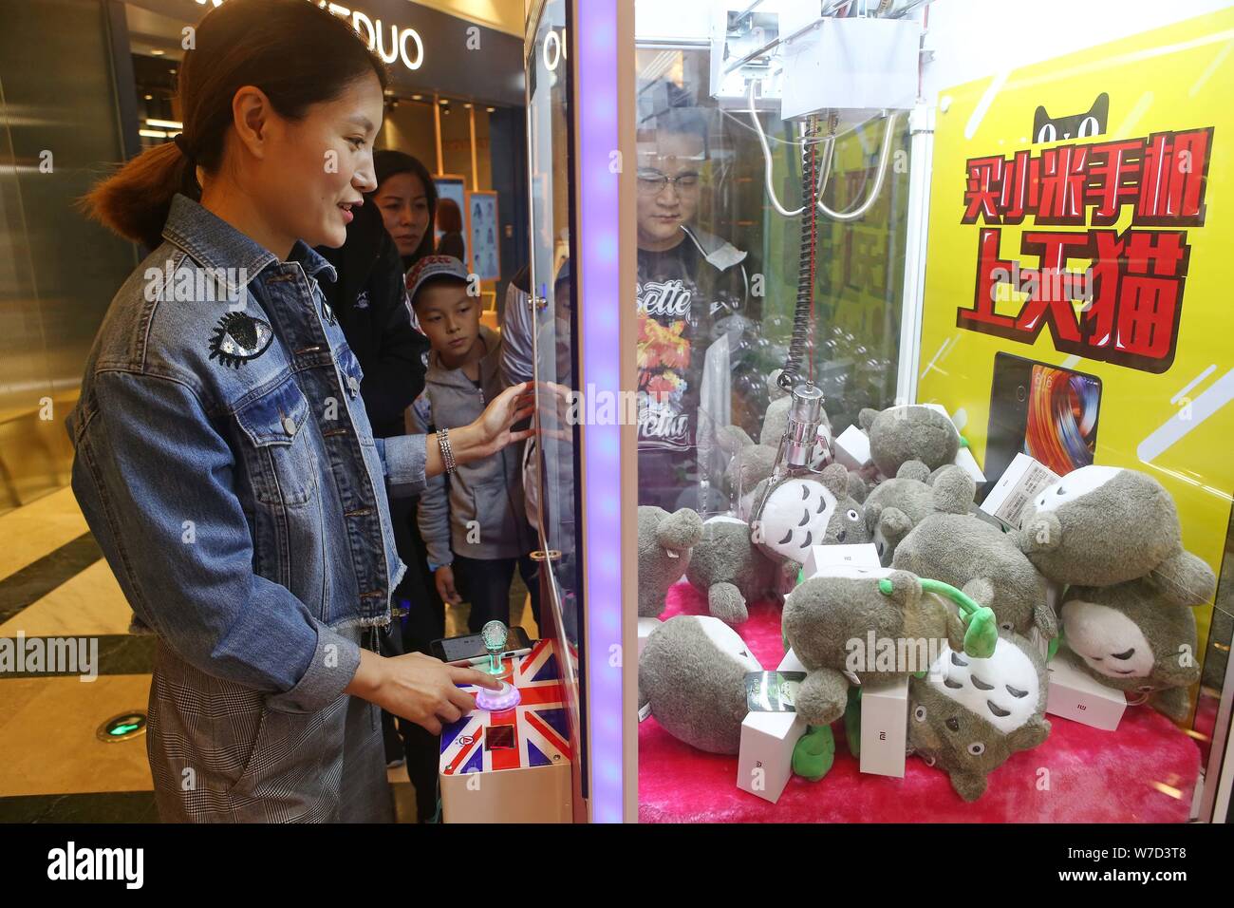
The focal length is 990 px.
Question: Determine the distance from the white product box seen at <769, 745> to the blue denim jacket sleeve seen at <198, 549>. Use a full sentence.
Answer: The distance separating the white product box seen at <769, 745> and the blue denim jacket sleeve seen at <198, 549> is roughly 66.9cm.

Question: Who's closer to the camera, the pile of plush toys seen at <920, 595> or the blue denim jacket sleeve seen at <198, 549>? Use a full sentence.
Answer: Checking the pile of plush toys seen at <920, 595> against the blue denim jacket sleeve seen at <198, 549>, the one with less depth is the blue denim jacket sleeve.

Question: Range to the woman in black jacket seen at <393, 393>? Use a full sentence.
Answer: The range from the camera to the woman in black jacket seen at <393, 393> is 161.7cm.

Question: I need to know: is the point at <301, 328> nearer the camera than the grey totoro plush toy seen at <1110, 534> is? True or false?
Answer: True.

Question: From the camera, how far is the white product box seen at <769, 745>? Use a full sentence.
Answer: Looking through the camera, the white product box seen at <769, 745> is about 116.3cm away.

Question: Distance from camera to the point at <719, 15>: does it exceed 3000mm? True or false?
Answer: False.

